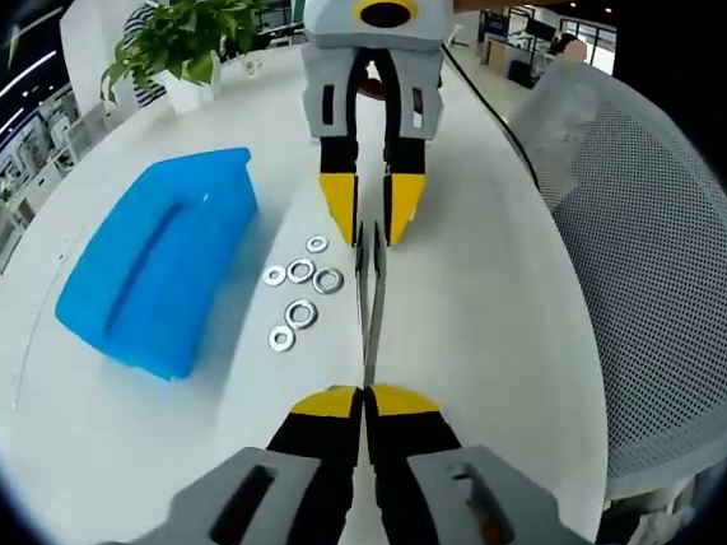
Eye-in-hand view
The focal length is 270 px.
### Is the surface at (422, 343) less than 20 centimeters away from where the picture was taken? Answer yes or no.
yes

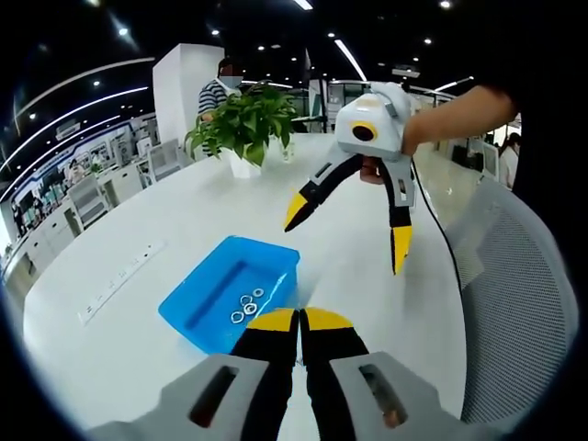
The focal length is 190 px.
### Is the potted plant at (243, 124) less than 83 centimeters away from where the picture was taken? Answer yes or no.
yes

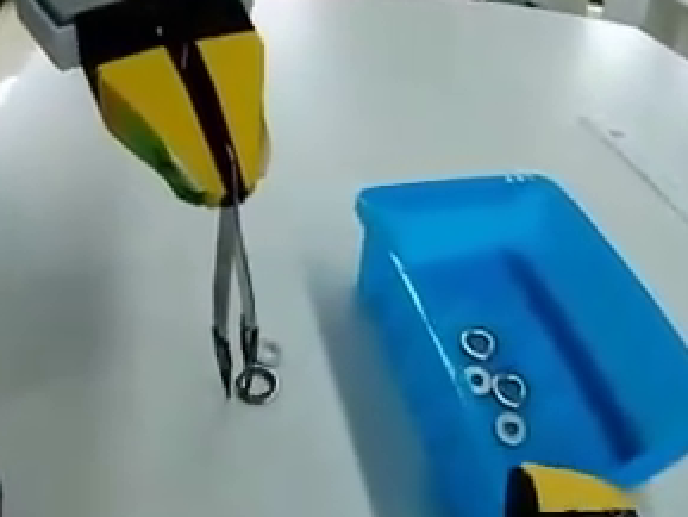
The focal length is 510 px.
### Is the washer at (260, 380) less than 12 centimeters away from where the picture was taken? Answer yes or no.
no

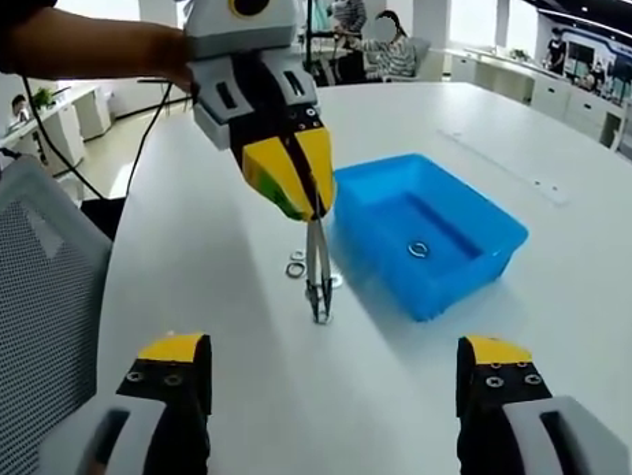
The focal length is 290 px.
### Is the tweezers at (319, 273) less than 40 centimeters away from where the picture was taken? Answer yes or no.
yes

